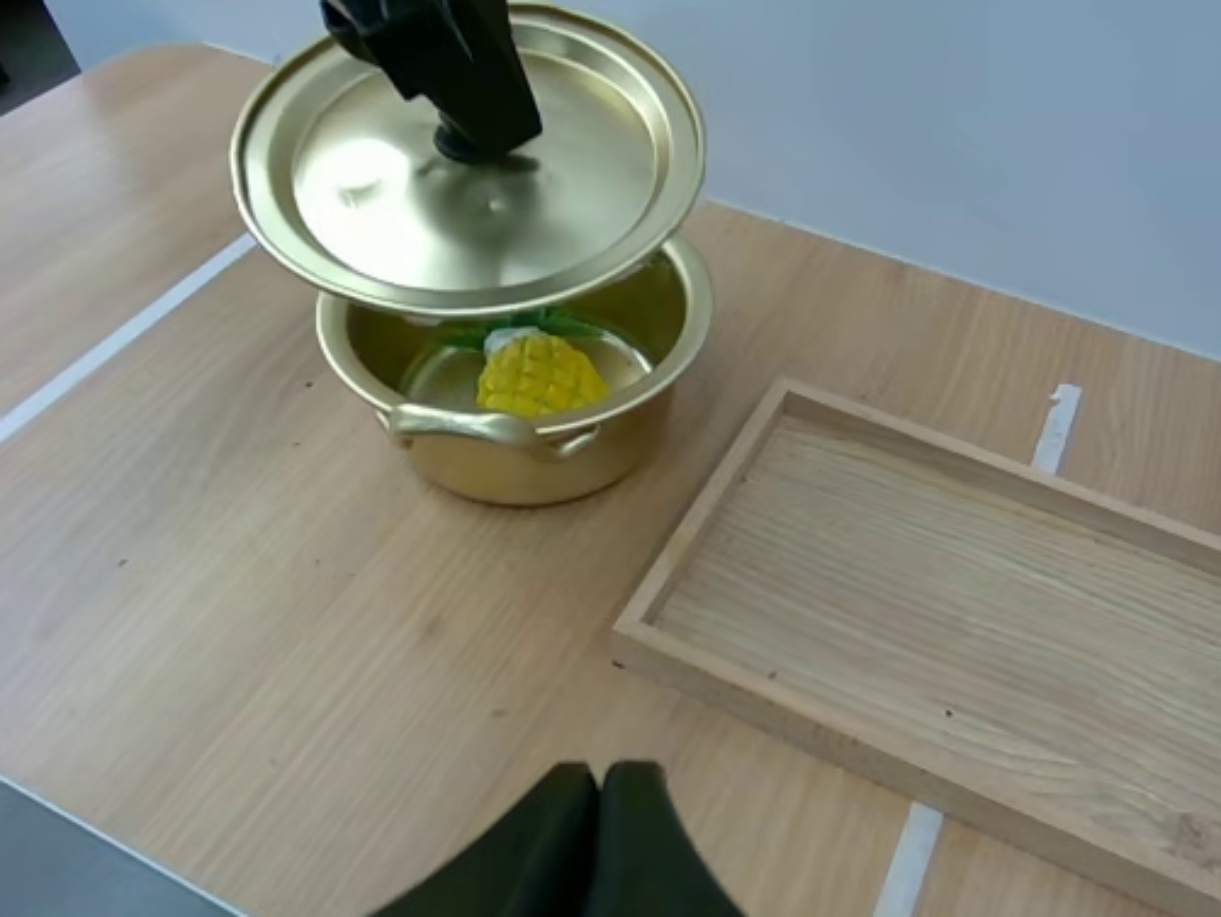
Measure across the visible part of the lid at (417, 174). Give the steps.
Real size: about 16.7 cm
Edges: (242, 207), (699, 123)
Apparent size = sqrt((699 - 242)^2 + (207 - 123)^2) = 465 px
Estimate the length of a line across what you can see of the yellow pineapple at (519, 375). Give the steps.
Real size: about 4.8 cm
Edges: (479, 383), (591, 363)
Apparent size = sqrt((591 - 479)^2 + (383 - 363)^2) = 114 px
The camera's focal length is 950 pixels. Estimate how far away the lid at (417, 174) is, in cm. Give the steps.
Distance = focal length * real size / apparent size = 950 * 16.7 / 465 = 34.1 cm
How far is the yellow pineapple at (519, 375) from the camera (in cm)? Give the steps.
Distance = focal length * real size / apparent size = 950 * 4.8 / 114 = 40.0 cm
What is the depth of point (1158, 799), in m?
0.34
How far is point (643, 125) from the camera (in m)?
0.37
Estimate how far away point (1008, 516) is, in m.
0.42
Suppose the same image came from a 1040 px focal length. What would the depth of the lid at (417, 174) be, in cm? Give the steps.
Distance = focal length * real size / apparent size = 1040 * 16.7 / 465 = 37.4 cm
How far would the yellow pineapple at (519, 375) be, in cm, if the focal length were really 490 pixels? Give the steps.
Distance = focal length * real size / apparent size = 490 * 4.8 / 114 = 20.6 cm
